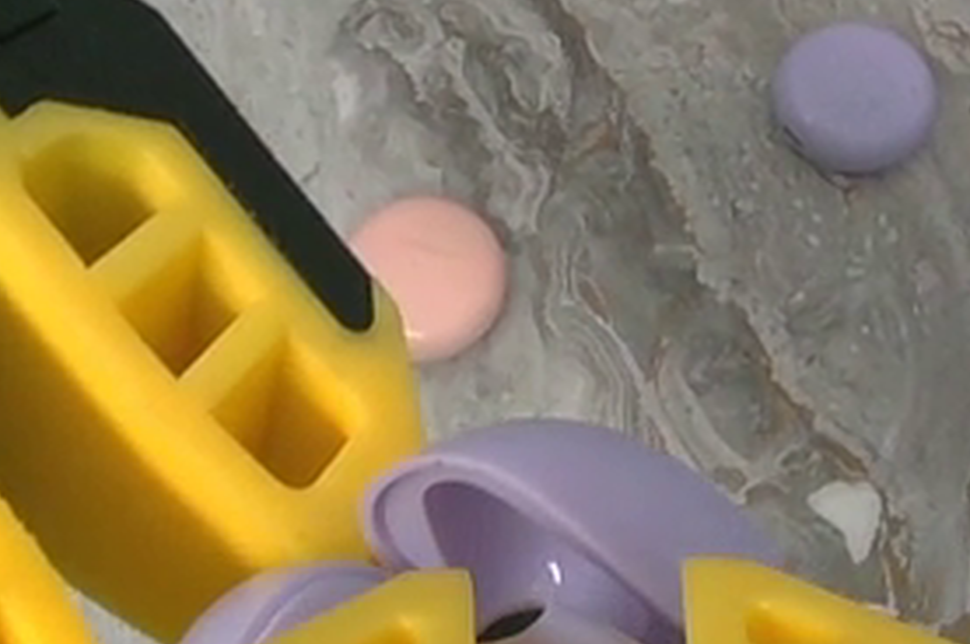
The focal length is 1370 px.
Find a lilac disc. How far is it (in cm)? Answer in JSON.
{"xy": [852, 85], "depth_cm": 42.0}
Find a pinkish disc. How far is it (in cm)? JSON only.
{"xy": [432, 250], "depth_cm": 39.5}
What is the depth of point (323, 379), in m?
0.119
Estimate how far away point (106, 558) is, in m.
0.123
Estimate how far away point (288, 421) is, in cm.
12.1
